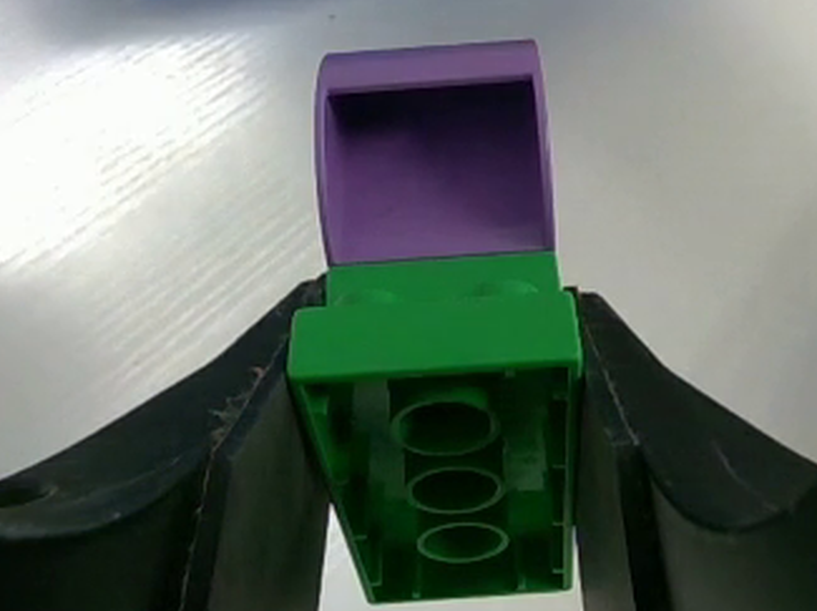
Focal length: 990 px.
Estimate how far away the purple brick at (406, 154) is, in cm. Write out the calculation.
Actual span ≈ 3.3 cm
Edge pixels: (318, 160), (546, 145)
Span in the image = sqrt((546 - 318)^2 + (160 - 145)^2) = 228 px
Distance from the camera = focal length * actual span / span in the image = 990 * 3.3 / 228 = 14.3 cm
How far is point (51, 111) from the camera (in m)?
0.313
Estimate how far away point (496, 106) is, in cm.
14.7
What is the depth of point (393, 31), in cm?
39.7
